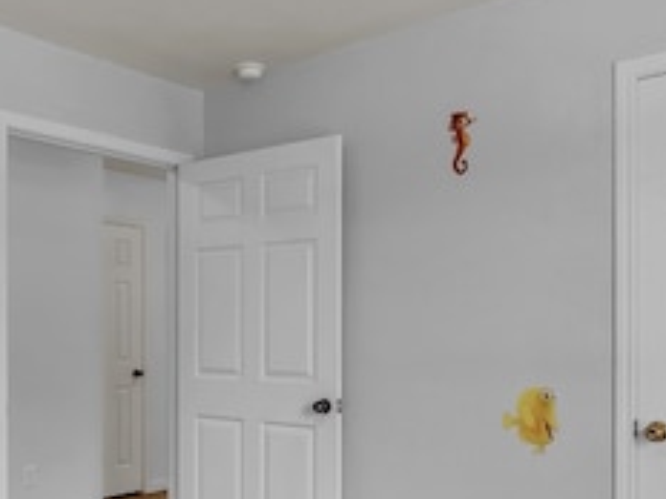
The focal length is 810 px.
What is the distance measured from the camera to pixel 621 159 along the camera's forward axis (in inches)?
106

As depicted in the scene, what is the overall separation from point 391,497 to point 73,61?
2224 millimetres

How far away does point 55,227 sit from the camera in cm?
495

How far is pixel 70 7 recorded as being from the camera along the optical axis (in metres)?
2.99

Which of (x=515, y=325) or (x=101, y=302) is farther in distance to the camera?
(x=101, y=302)

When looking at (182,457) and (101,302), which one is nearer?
(182,457)

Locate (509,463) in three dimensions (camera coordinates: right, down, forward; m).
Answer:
(0.62, 0.77, 2.84)

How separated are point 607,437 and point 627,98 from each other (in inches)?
42.7

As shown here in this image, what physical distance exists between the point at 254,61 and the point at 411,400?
1.61 meters

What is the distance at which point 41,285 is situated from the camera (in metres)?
4.85

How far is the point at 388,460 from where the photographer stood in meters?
3.16

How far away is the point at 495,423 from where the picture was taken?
114 inches

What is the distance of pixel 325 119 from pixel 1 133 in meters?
1.32

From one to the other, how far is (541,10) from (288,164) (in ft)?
3.72

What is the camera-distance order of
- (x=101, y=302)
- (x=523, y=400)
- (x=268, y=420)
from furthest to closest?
(x=101, y=302) → (x=268, y=420) → (x=523, y=400)

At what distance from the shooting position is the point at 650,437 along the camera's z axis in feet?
8.31

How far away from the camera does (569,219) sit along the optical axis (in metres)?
2.80

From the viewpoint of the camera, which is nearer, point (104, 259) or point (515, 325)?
point (515, 325)

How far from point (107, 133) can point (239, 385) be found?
1.24 metres

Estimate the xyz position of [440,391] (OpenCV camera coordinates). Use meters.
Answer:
(0.40, 0.55, 3.04)

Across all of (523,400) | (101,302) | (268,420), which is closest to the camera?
(523,400)

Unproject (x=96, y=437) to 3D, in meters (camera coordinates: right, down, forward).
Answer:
(-1.53, 1.22, 4.98)

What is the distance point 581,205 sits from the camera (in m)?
2.78
